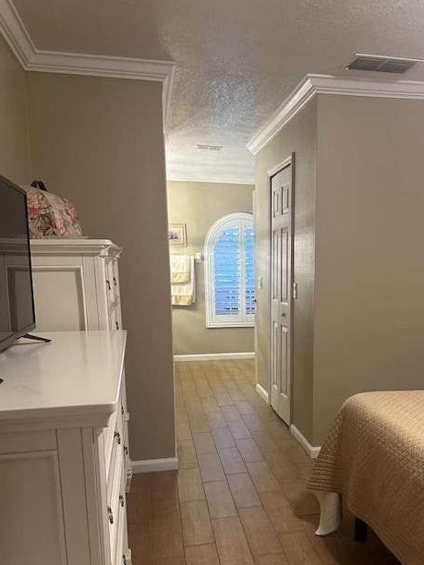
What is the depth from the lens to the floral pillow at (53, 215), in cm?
216.4
